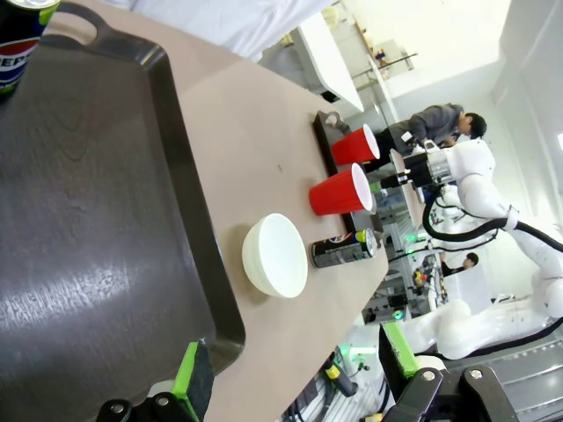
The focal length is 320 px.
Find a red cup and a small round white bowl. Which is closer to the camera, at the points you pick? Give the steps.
Red cup: at (343, 193), depth ≈ 56.0 cm
Small round white bowl: at (274, 255), depth ≈ 42.4 cm
Depths: 42.4 < 56.0
Closer: small round white bowl
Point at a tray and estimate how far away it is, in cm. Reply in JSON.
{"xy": [114, 279], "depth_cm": 26.0}
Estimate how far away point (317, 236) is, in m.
0.61
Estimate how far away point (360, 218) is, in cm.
77.9
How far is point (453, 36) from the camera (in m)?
2.87
